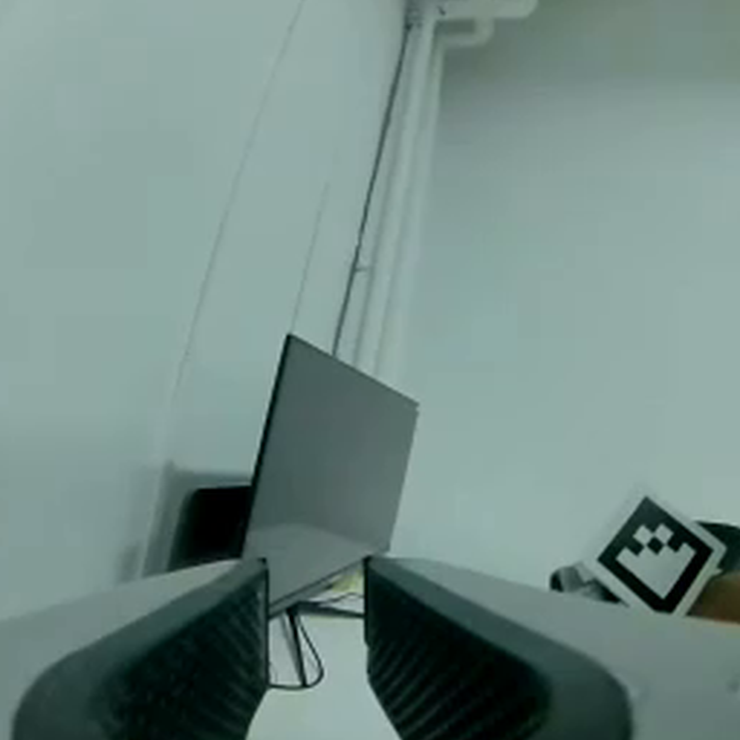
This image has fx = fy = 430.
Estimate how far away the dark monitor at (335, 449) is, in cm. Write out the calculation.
Actual span ≈ 36.2 cm
Edge pixels: (304, 594), (353, 368)
Span in pixels = √((353 - 304)² + (594 - 368)²) = 231 px
Distance from the camera = focal length · actual span / span in pixels = 430 · 36.2 / 231 = 67.4 cm
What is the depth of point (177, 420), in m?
0.672
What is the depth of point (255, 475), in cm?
49.3
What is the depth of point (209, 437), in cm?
74.9
